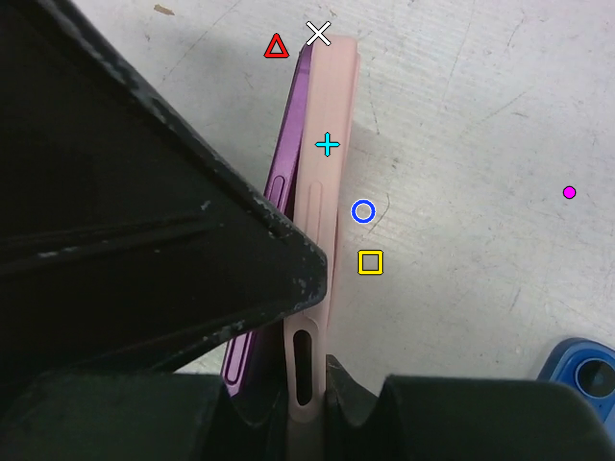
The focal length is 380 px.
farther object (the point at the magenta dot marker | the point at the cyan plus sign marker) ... the point at the magenta dot marker
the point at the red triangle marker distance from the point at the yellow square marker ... 10.6 cm
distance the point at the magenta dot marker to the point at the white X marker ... 12.6 cm
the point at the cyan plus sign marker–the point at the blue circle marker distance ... 7.2 cm
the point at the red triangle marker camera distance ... 17.0 cm
